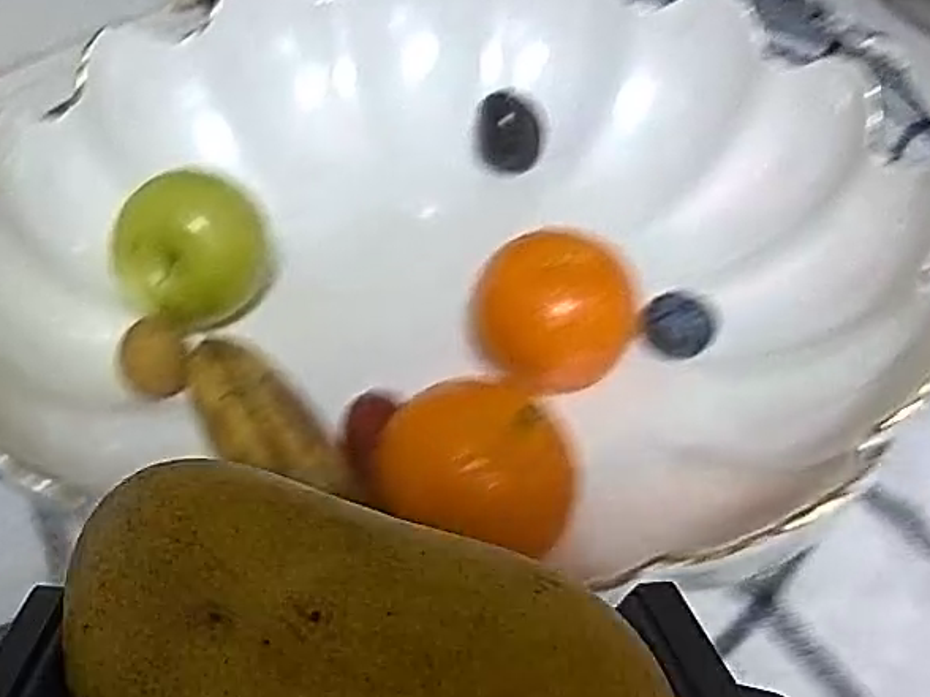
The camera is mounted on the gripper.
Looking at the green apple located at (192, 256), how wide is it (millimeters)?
It's about 49 millimeters across.
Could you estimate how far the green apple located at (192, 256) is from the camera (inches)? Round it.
About 11 inches.
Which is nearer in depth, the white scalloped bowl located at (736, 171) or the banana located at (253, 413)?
The banana is nearer the lens.
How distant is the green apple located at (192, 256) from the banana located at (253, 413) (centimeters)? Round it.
Somewhere around 6 centimeters.
